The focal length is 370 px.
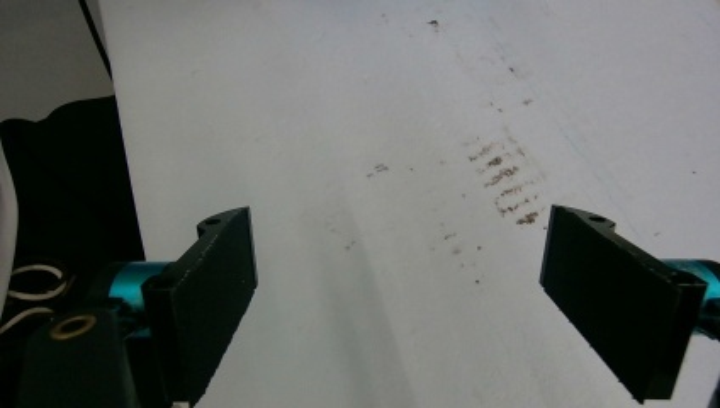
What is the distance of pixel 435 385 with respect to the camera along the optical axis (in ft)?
0.68

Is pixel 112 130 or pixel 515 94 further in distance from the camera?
pixel 112 130

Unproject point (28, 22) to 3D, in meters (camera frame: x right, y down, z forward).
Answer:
(-1.036, -0.564, 1.150)

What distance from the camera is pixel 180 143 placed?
0.26 metres

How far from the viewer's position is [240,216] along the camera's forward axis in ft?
0.33

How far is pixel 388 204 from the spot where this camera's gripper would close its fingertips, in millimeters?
134

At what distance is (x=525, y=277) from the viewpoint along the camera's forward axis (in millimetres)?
229

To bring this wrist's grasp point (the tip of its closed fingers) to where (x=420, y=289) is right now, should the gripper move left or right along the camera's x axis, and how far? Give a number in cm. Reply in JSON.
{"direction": "right", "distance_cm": 2.8}

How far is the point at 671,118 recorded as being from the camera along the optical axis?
0.27m

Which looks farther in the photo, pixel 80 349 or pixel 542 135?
pixel 542 135

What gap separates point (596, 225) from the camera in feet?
0.28

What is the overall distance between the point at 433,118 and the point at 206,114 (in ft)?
0.55

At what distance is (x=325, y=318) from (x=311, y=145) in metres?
0.12

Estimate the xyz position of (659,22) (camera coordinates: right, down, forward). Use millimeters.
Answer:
(253, -152, 309)

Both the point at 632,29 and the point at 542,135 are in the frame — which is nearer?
the point at 542,135

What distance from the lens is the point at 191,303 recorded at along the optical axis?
0.228ft

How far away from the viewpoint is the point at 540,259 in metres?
0.23

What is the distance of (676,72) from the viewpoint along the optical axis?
0.29m

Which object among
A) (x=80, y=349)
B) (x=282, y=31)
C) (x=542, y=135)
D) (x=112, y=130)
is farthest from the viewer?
(x=112, y=130)

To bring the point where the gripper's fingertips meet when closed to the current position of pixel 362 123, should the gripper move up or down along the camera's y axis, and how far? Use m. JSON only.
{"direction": "up", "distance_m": 0.065}

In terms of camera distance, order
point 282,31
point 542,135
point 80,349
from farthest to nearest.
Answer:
point 282,31, point 542,135, point 80,349

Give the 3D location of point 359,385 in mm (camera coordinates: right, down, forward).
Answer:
(0, 102, 206)

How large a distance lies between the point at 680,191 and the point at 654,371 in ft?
0.82

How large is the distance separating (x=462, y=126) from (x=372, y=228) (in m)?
0.10

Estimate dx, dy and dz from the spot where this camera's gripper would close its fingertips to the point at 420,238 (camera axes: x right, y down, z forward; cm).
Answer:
(3.0, 1.6, 12.5)

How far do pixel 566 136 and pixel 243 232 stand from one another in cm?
25.2

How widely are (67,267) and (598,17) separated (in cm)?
51.8
